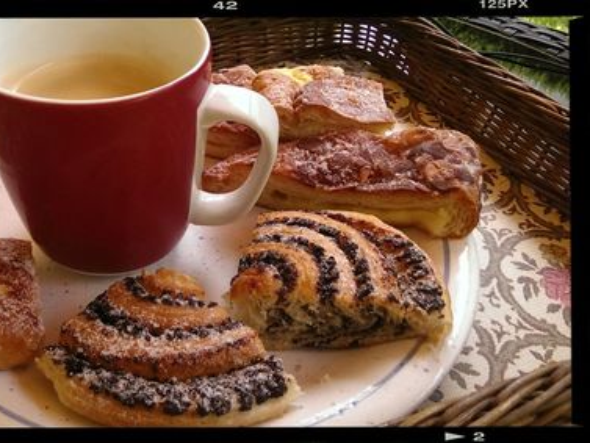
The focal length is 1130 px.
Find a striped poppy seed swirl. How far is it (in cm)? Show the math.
Position in the image: (177, 392)
Opposite edges: (49, 357), (284, 392)
Apparent size = √((284 - 49)² + (392 - 357)²) = 238 px
Real size ≈ 8.0 cm
Depth = focal length · real size / apparent size = 1130 · 8.0 / 238 = 38.0 cm
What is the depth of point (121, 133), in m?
0.389
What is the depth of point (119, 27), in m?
0.444
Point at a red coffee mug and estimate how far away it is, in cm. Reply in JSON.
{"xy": [113, 141], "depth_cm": 39.1}
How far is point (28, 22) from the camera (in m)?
0.434
